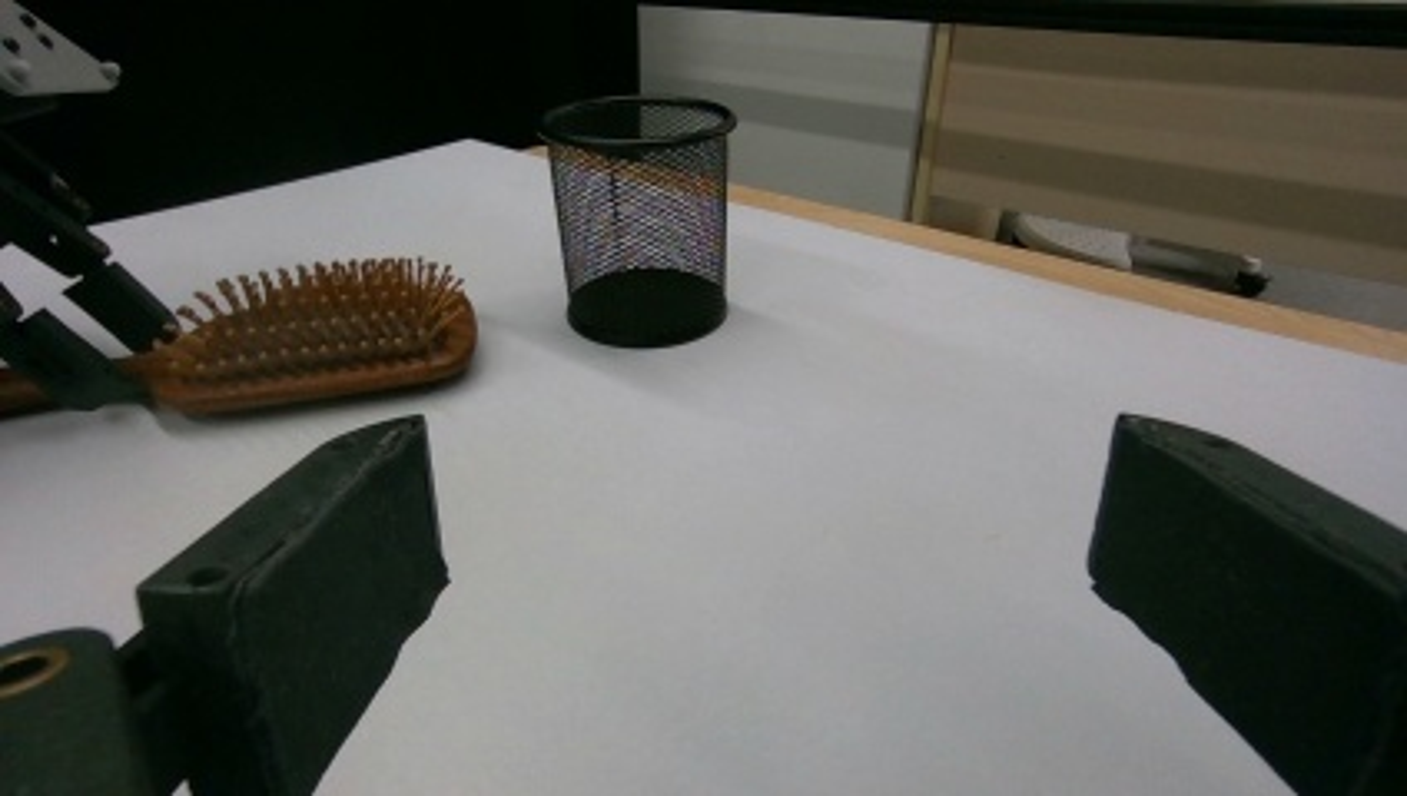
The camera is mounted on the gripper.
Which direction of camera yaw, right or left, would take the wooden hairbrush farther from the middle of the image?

Right

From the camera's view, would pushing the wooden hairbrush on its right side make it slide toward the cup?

No

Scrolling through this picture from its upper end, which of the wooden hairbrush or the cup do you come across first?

The cup

